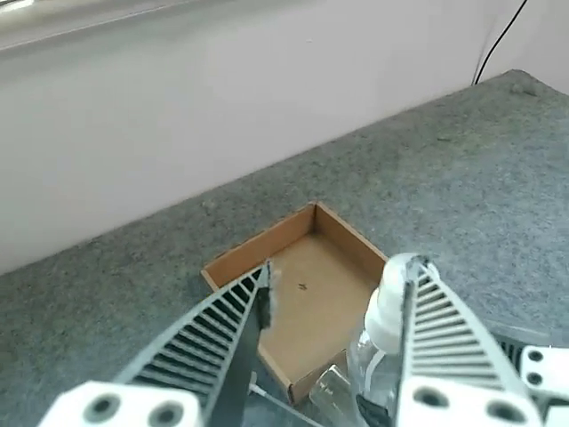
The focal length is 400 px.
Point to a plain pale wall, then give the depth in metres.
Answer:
(179, 107), 0.475 metres

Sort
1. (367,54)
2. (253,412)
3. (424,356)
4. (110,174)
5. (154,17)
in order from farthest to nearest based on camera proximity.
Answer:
(367,54), (110,174), (154,17), (253,412), (424,356)

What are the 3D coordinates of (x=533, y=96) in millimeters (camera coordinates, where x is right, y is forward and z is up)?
(404, 651, 186)

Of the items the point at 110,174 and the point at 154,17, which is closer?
the point at 154,17

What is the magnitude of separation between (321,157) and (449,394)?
52.8 centimetres

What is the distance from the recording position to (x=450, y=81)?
67.2 cm

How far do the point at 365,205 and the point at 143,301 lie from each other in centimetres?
28.8

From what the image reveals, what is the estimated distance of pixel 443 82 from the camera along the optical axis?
665 mm

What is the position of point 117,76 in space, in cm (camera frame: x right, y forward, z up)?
(-17.5, 42.5, 14.3)

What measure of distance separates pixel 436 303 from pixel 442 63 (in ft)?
2.079

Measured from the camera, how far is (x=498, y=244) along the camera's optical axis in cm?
44.9

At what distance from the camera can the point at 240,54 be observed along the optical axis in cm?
47.5

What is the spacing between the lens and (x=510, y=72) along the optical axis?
712mm

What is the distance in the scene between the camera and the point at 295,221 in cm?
45.8

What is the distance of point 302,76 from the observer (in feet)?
1.746

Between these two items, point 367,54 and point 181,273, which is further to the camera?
point 367,54

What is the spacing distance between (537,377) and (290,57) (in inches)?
17.55

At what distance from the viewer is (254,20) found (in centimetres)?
46.1
